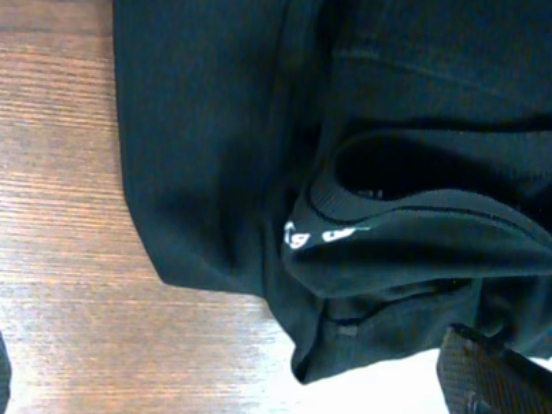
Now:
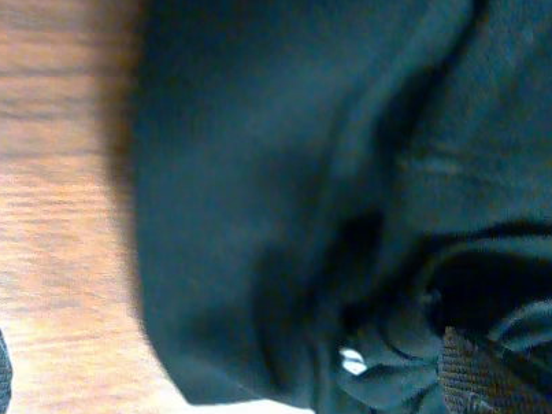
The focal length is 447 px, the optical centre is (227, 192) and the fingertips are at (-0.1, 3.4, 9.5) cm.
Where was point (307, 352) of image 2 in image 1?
[258, 234]
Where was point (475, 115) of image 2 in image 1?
[392, 4]
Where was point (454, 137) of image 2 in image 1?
[374, 24]
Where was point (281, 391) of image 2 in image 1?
[236, 270]
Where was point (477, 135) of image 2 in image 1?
[393, 23]
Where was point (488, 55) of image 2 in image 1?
out of view
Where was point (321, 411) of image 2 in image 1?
[271, 297]
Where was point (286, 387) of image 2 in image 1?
[241, 266]
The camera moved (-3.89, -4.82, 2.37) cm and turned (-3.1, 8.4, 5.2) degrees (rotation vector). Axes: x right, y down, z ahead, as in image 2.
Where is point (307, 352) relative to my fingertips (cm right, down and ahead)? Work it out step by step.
In image 1: (258, 234)
Lens distortion: small
With the camera's turn undone = (258, 234) rotated by (3.1, -8.4, -5.2) degrees = (195, 210)
Disparity in y = 210 - 352 = -142 px
Pixels from centre = 210 - 192 = 18 px
Depth = (focal length * move down - pixels from centre * move ahead) / disparity = (447 * (-4.82) - 18 * 2.37) / (-142) = (-2154.54 - 42.66) / (-142) = -2197.2 / (-142) = 15.5 cm
Right of the camera = (x - centre x) * depth / focal length = (307 - 227) * 15.5 / 447 = 2.8 cm
Down from the camera = (y - centre y) * depth / focal length = (352 - 192) * 15.5 / 447 = 5.5 cm
From the fingertips = (right, down, depth) - fingertips = (2.8, 5.5, 15.5) - (-0.1, 3.4, 9.5) = (2.9, 2.1, 6.0) cm
Would closing now pinch that exact spot? no
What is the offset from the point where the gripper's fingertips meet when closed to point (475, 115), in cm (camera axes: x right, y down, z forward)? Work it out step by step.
In image 1: (392, 4)
Lens distortion: small
With the camera's turn undone = (392, 4) rotated by (3.1, -8.4, -5.2) degrees = (306, -28)
Disparity in x = 306 - 475 = -169 px
Pixels from centre = 306 - 227 = 79 px
Depth = (focal length * move right - pixels from centre * move ahead) / disparity = (447 * (-3.89) - 79 * 2.37) / (-169) = (-1738.83 - 187.23) / (-169) = -1926.06 / (-169) = 11.4 cm
Right of the camera = (x - centre x) * depth / focal length = (475 - 227) * 11.4 / 447 = 6.3 cm
Down from the camera = (y - centre y) * depth / focal length = (115 - 192) * 11.4 / 447 = -2.0 cm
From the fingertips = (right, down, depth) - fingertips = (6.3, -2.0, 11.4) - (-0.1, 3.4, 9.5) = (6.4, -5.4, 1.9) cm
Would closing now pinch that exact spot? no
